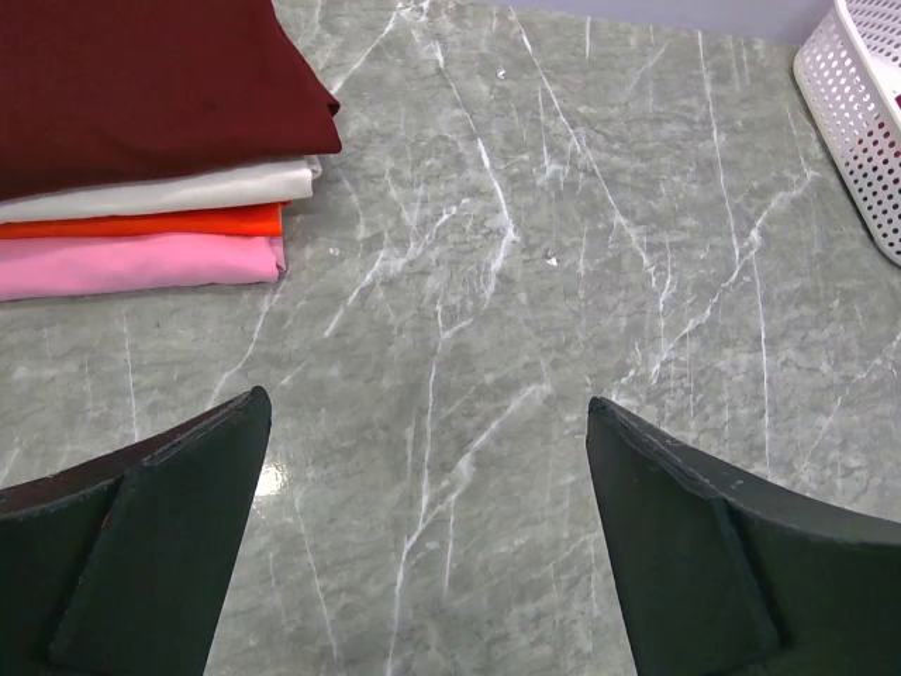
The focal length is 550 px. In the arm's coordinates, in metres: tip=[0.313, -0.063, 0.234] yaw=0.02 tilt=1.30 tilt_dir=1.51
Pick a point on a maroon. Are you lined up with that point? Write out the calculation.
Maroon: pixel (123, 90)
Where the gripper would land if it went straight down: (340, 504)
Gap right in the picture: about -0.142 m
Gap up in the picture: about 0.187 m
Picture right, in the arm's axes = (cos(yaw), sin(yaw)) = (cos(0.02), sin(0.02)) = (1.000, 0.020)
Picture up, in the arm's axes = (-sin(yaw), cos(yaw)) = (-0.020, 1.000)
Move = gap right * picture right + gap up * picture up = -0.142 * (1.000, 0.020) + 0.187 * (-0.020, 1.000) = (-0.146, 0.184) m
Goal = tip + move = (0.313, -0.063) + (-0.146, 0.184) = (0.167, 0.121) m
Distance to move = sqrt((-0.146)^2 + 0.184^2) = 0.235 m
Lined up (within 0.02 m)? 0.235 >= 0.02, so no
